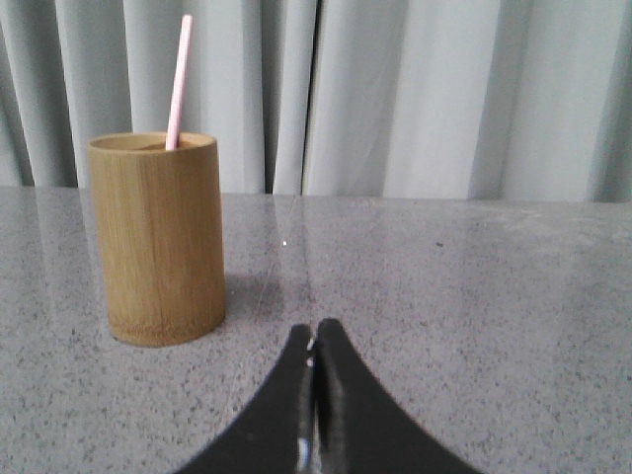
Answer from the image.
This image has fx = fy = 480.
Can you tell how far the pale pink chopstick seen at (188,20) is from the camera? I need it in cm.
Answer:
35.5 centimeters.
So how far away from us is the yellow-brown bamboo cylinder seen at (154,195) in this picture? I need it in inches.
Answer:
That's 11.1 inches.
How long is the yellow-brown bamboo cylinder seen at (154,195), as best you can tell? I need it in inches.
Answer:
It's 5.8 inches long.
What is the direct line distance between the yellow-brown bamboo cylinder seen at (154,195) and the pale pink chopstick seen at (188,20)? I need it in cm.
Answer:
The distance is about 15.1 centimeters.
